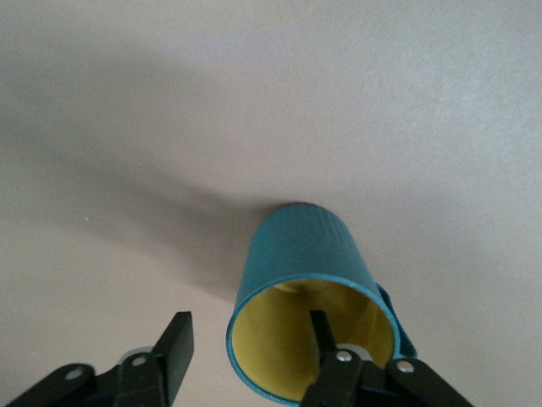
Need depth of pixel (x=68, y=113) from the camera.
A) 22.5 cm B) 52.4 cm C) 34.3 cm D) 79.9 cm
A
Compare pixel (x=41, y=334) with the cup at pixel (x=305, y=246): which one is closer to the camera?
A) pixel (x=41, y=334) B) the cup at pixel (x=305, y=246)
B
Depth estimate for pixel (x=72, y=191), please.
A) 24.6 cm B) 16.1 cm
A
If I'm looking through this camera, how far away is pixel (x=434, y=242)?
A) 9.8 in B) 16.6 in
A
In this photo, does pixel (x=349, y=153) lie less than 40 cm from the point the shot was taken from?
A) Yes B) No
A
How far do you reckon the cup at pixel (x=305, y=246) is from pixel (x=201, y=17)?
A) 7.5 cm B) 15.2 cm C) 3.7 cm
B
